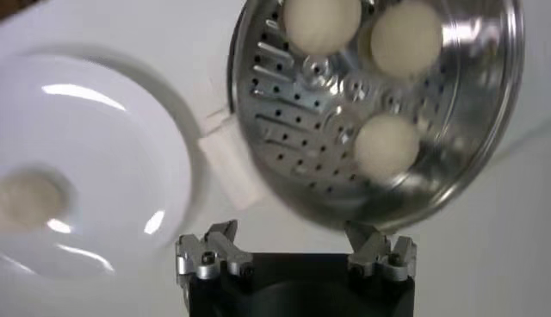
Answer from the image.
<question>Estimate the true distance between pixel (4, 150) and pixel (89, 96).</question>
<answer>13.4 centimeters</answer>
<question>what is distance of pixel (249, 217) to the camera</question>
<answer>49.3 centimeters</answer>
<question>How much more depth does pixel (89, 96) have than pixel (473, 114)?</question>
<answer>5.6 centimeters</answer>
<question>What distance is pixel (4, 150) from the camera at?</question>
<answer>38.3 centimeters</answer>
